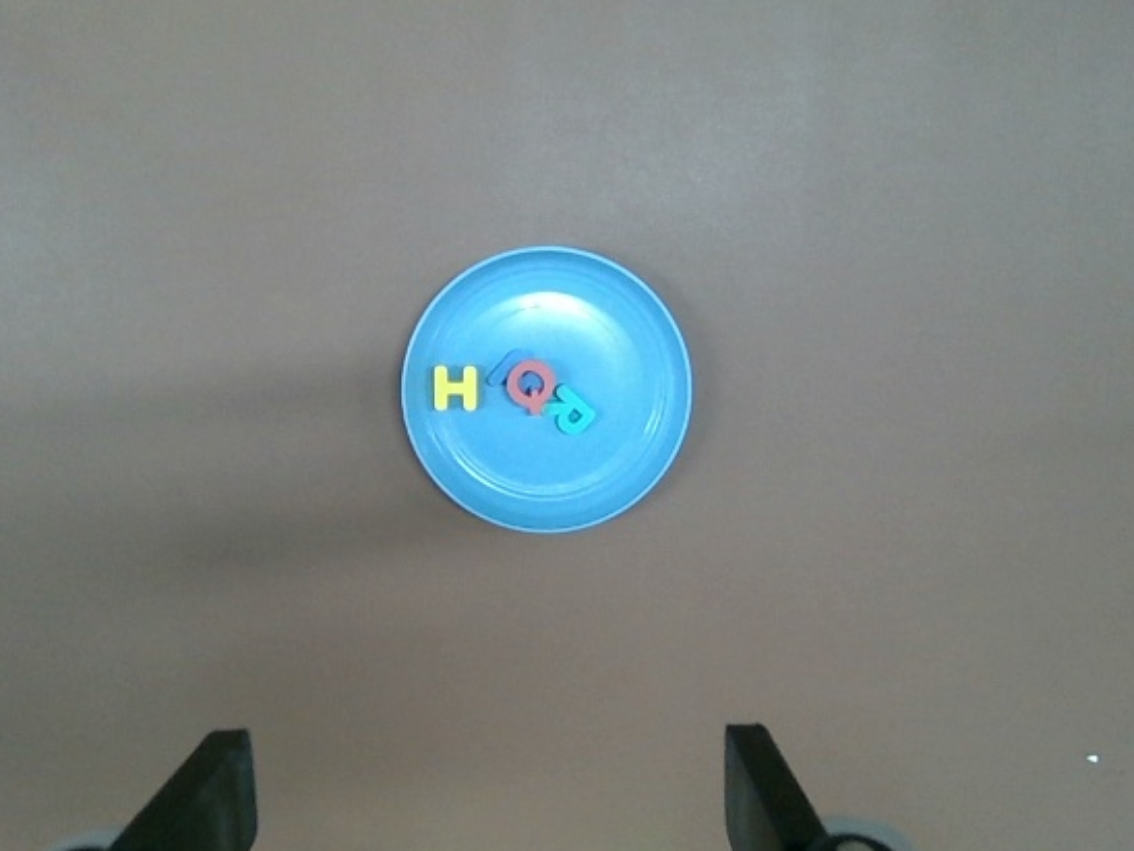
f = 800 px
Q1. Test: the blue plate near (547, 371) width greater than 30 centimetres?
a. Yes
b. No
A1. b

